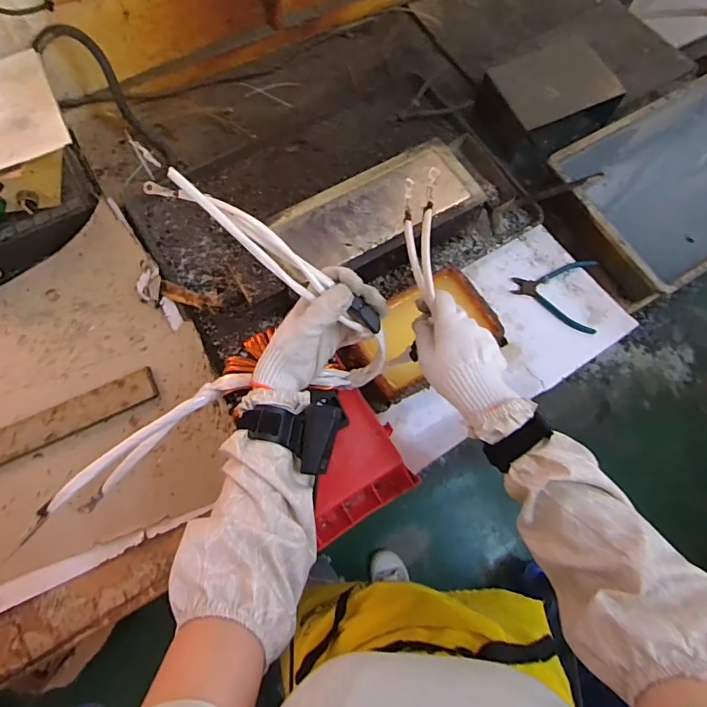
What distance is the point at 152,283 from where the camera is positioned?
703 mm

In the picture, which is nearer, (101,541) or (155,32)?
(101,541)

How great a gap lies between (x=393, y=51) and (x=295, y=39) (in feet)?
0.665

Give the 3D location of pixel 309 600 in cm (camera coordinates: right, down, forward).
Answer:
(-7.3, 41.2, 76.1)

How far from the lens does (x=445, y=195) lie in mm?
707

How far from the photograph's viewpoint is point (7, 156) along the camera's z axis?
2.139 ft

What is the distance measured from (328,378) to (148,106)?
68.0 centimetres

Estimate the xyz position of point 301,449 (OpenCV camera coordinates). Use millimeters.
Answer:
(-53, 97, 461)

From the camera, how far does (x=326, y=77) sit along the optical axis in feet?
2.980

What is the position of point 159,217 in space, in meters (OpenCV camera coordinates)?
(-0.336, -0.235, 0.789)

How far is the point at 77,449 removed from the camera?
68.0cm

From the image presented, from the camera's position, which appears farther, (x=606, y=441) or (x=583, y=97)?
(x=606, y=441)

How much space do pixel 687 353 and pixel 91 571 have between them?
198.6cm

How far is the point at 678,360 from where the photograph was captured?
67.76 inches

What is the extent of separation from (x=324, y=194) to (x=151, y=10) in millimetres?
459

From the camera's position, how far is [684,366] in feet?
5.690

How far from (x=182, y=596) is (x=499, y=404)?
1.016 feet

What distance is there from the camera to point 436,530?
1.431m

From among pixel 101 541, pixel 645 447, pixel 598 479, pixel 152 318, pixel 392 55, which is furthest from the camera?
pixel 645 447

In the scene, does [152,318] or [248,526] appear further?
[152,318]

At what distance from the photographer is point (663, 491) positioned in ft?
5.785

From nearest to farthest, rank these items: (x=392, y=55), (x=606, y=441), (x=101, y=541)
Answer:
(x=101, y=541) → (x=392, y=55) → (x=606, y=441)

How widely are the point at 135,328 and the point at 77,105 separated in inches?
18.46
